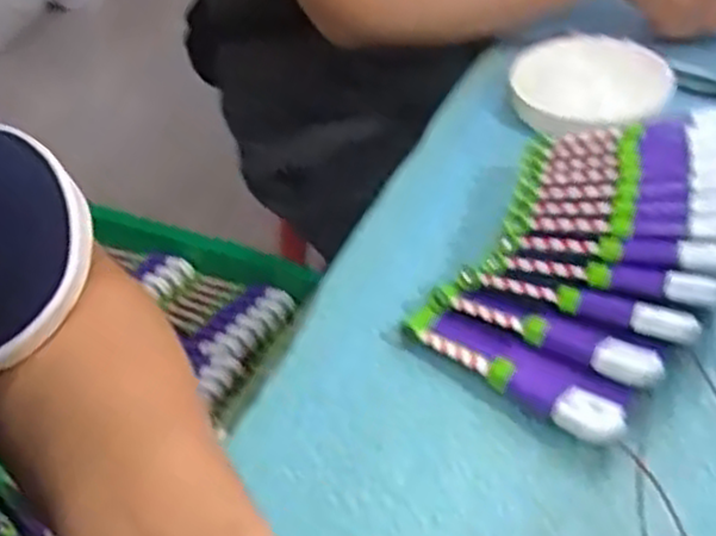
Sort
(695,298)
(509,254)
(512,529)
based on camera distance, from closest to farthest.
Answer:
(512,529) < (695,298) < (509,254)

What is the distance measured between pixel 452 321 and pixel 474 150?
0.617 ft

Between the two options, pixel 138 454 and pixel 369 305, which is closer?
pixel 138 454

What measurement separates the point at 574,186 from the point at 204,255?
49.7cm

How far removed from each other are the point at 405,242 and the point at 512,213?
7.8cm

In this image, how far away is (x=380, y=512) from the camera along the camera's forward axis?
38.6 centimetres

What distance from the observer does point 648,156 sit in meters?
0.497

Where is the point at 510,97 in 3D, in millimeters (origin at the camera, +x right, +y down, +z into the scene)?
(110, -123, 611)

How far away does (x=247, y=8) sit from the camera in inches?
35.23

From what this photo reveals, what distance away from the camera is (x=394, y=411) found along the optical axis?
16.86 inches

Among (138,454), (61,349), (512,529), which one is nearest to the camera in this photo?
(138,454)

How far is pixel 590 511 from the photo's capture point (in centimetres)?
38.1

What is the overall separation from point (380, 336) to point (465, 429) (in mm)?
76

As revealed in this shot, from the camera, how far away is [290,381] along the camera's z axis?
0.446 metres

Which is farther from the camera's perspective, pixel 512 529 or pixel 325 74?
pixel 325 74

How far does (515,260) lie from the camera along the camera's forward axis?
0.462 m

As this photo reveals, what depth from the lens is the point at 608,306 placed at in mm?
429

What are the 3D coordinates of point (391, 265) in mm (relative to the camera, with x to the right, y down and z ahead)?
(20, -2, 517)

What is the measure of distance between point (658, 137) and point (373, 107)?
15.36 inches

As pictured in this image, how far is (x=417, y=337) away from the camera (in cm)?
44.6

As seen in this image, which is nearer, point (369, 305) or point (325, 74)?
point (369, 305)

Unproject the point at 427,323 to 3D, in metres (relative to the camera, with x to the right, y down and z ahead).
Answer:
(0.037, 0.029, 0.454)

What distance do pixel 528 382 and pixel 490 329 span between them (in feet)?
0.127
